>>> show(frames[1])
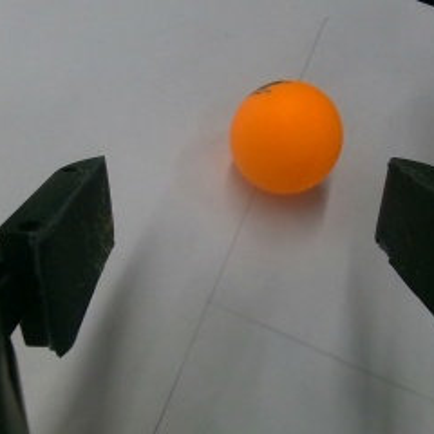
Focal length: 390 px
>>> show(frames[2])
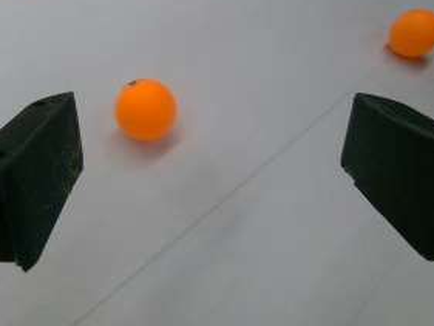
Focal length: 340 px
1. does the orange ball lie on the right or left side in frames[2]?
left
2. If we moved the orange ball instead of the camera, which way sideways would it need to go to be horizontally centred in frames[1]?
left
